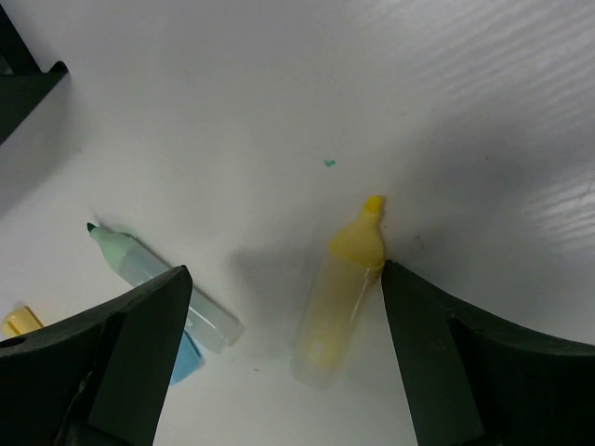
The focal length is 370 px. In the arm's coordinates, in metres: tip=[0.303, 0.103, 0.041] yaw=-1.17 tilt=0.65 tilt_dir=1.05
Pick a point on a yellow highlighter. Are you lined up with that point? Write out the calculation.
Yellow highlighter: pixel (354, 262)
Going straight down, the gripper lands at: (304, 254)
Offset right in the image ~ 0.024 m
Offset up in the image ~ 0.002 m
Image right, in the arm's axes = (cos(yaw), sin(yaw)) = (cos(-1.17), sin(-1.17)) = (0.390, -0.921)
Image up, in the arm's axes = (-sin(yaw), cos(yaw)) = (0.921, 0.390)
Move = offset right * image right + offset up * image up = 0.024 * (0.390, -0.921) + 0.002 * (0.921, 0.390) = (0.011, -0.021) m
Goal = tip + move = (0.303, 0.103) + (0.011, -0.021) = (0.314, 0.082) m
Length of the move = sqrt(0.011**2 + (-0.021)**2) = 0.024 m
Lined up (within 0.02 m)? 0.024 >= 0.02, so no
